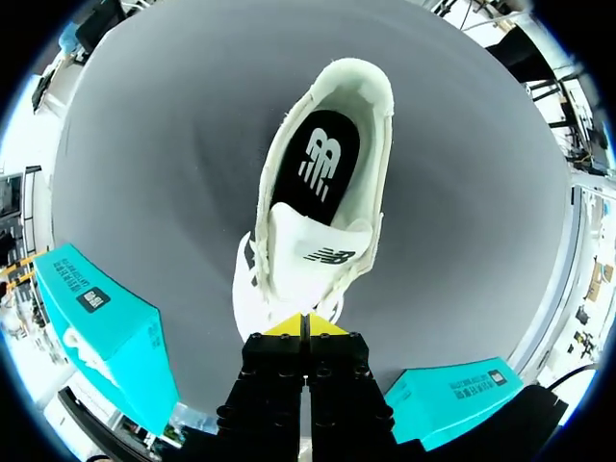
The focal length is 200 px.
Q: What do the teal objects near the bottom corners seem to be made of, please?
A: Possibly plastic or card.
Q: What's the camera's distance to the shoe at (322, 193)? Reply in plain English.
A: Relative to the camera, the shoe at (322, 193) sits at a depth of 7 in.
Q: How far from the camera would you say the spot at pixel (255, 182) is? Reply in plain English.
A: From where the picture was taken, the spot at pixel (255, 182) is about 8 in away.
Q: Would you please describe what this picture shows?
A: A wrist or gripper camera looks down at a white New Balance shoe on a round grey surface, with yellow-tipped gripper fingers at the bottom, teal objects on either side and a cluttered room around the edges.
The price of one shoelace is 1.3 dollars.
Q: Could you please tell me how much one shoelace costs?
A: One shoelace costs 1.3 dollars.
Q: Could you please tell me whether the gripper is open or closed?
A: It looks closed.
